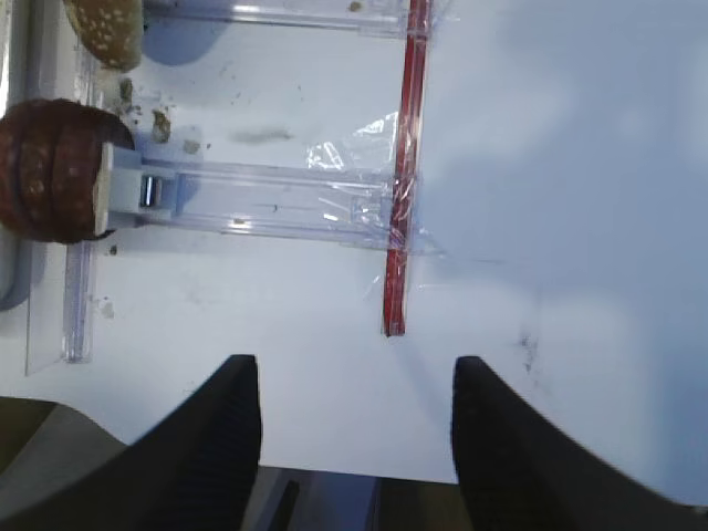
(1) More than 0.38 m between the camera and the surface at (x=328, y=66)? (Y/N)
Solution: N
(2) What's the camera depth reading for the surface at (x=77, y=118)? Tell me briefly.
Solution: Approximately 0.231 m.
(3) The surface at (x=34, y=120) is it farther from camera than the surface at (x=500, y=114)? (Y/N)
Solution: N
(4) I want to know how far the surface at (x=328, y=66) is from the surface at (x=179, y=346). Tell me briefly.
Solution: Best guess: 0.165 m.
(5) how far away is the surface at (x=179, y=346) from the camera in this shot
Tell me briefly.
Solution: Somewhere near 0.287 m.
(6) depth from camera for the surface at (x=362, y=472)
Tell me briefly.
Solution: It's roughly 0.286 m from the lens.
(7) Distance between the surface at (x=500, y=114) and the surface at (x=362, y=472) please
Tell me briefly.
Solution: Best guess: 0.199 m.
